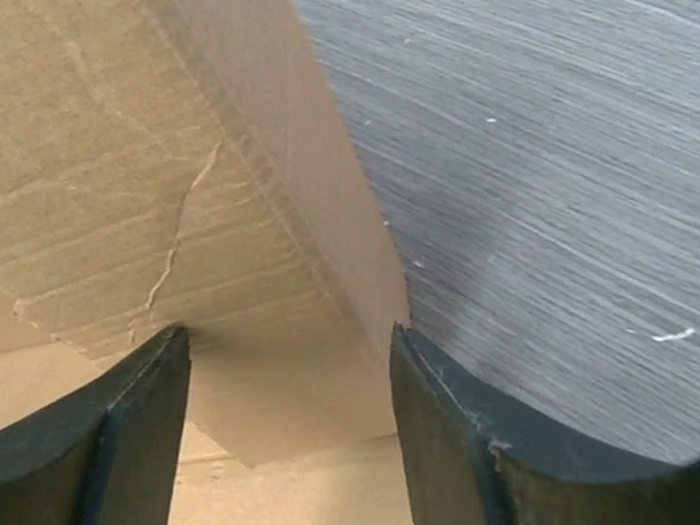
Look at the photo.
please estimate depth for the spot at pixel (371, 508)
Answer in mm. Reply in plain English. Looking through the camera, the spot at pixel (371, 508) is about 225 mm away.
Measure the straight-line distance from the spot at pixel (380, 194) to the spot at pixel (577, 142). Answer in mm. Reply in plain English. As the crow flies, the spot at pixel (380, 194) to the spot at pixel (577, 142) is 76 mm.
Along the viewing direction, how far away is the spot at pixel (577, 142) in mm? Reply in plain English. In camera coordinates, the spot at pixel (577, 142) has a depth of 243 mm.
How far is the spot at pixel (272, 139) located from the spot at pixel (371, 508) in mm? Reply in plain English. The segment joining the spot at pixel (272, 139) and the spot at pixel (371, 508) has a length of 155 mm.
Where along the depth axis is the spot at pixel (52, 131), counting from the camera in mm? Reply in plain English. The spot at pixel (52, 131) has a depth from the camera of 98 mm.
Is the spot at pixel (380, 194) out past 100 mm from the camera? Yes.
Quick check: how far is the spot at pixel (309, 306) from the spot at pixel (196, 485) in mm? Reply in plain English. The distance separating the spot at pixel (309, 306) and the spot at pixel (196, 485) is roughly 137 mm.
